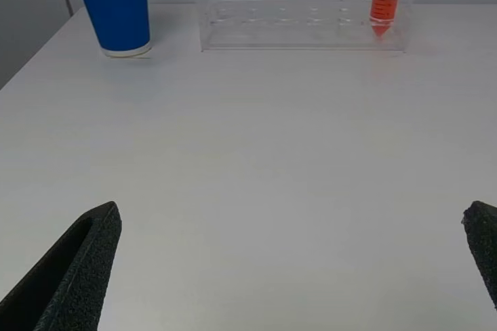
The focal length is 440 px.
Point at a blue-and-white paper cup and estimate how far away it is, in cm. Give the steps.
Pixel: (111, 17)
Edge pixels: (92, 22), (147, 18)
Size in the image = sqrt((147 - 92)^2 + (22 - 18)^2) = 55 px
Actual size: about 6.1 cm
Depth = focal length * actual size / size in the image = 440 * 6.1 / 55 = 48.8 cm
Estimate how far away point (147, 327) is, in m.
0.244
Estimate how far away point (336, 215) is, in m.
0.309
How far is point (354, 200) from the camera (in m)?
0.321
